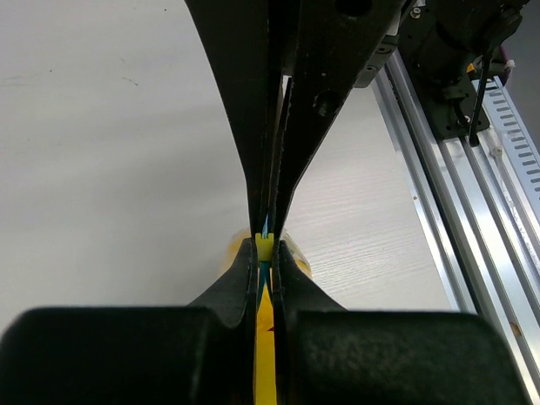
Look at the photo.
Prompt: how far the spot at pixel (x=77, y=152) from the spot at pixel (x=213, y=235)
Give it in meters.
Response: Around 0.189 meters.

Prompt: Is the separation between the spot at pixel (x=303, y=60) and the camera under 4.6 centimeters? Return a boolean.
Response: False

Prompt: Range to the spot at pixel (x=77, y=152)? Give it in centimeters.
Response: Around 39.2 centimeters.

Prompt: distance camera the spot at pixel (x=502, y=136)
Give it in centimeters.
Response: Around 41.3 centimeters.

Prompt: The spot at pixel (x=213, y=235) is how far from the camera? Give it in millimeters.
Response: Around 364 millimeters.

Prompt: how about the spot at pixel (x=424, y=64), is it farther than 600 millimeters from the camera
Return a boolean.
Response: False

